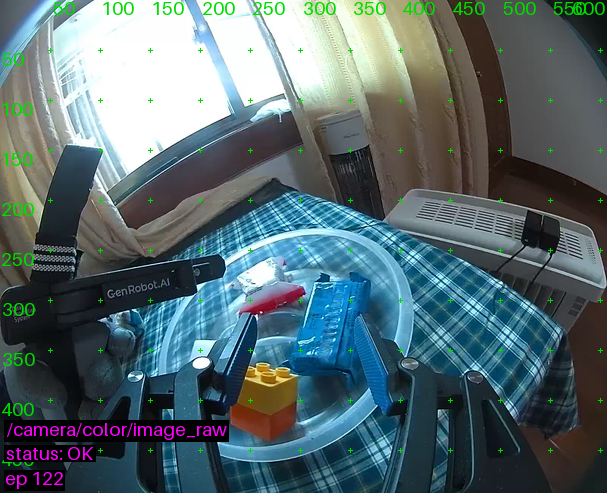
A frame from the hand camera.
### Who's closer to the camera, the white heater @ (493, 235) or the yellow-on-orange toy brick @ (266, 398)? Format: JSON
{"estimate": "yellow-on-orange toy brick"}

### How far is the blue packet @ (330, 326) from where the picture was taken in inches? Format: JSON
{"estimate_in": 6.4}

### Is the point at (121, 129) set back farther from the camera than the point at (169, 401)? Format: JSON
{"estimate": true}

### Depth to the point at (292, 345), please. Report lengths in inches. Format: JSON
{"estimate_in": 7.4}

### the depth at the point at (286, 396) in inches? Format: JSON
{"estimate_in": 4.9}

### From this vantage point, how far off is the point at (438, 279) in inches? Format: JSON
{"estimate_in": 7.1}

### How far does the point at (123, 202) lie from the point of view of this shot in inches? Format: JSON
{"estimate_in": 18.6}

